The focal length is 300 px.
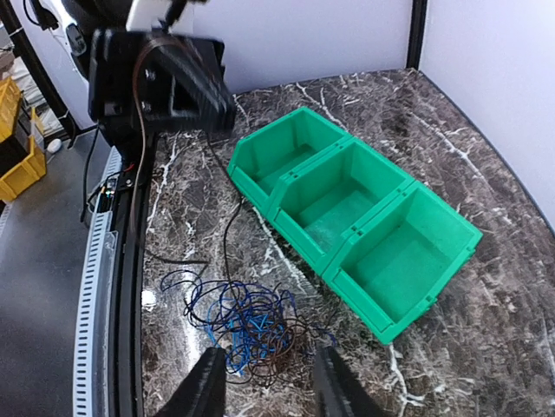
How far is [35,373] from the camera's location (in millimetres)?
334

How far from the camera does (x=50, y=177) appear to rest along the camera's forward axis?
2.058 feet

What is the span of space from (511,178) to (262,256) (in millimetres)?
498

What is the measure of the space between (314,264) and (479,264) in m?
0.26

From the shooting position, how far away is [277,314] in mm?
374

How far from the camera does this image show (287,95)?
0.67m

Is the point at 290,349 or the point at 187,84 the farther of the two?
the point at 290,349

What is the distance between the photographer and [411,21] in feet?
2.12

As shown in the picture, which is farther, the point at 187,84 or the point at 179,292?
the point at 179,292

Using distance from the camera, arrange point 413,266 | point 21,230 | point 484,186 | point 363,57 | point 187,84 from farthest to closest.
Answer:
point 363,57 > point 21,230 > point 484,186 > point 413,266 > point 187,84

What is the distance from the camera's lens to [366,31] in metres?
0.67

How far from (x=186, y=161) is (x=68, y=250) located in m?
0.30

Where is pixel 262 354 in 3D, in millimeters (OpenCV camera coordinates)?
(-9, 182, 343)

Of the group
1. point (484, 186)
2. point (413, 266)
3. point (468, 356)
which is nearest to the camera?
point (468, 356)

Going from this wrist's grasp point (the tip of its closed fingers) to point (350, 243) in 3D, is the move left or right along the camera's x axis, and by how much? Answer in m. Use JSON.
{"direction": "right", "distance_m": 0.094}

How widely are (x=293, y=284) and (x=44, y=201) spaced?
61.6cm

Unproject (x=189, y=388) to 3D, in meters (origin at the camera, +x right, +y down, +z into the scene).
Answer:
(-0.022, 0.050, 0.071)

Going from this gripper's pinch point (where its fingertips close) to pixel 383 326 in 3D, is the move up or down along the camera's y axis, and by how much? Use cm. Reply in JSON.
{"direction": "down", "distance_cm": 8.2}

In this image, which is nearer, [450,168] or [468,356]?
[468,356]

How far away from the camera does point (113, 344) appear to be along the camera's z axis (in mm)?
365

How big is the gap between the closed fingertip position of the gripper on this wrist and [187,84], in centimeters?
13.8

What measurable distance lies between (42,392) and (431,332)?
1.921 ft

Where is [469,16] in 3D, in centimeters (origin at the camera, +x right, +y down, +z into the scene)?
(43.9, -42.3, 45.4)

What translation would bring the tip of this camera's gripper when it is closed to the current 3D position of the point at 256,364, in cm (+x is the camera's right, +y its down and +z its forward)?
(-1.7, 14.1, 24.3)

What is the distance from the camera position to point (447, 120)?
560mm

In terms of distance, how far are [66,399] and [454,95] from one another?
3.289 feet

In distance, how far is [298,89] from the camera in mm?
688
